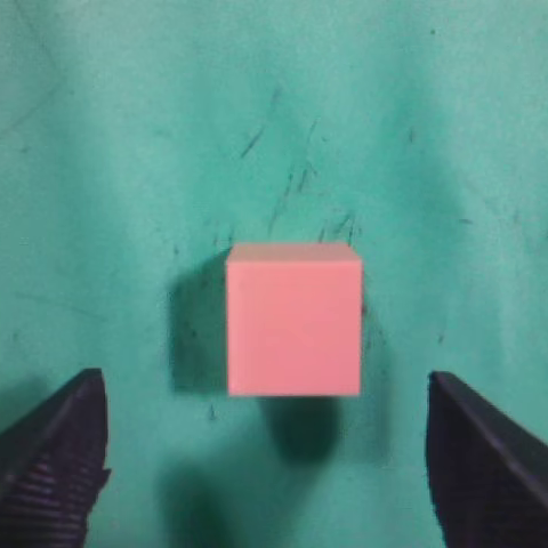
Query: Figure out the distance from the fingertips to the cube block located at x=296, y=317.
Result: 1.4 centimeters
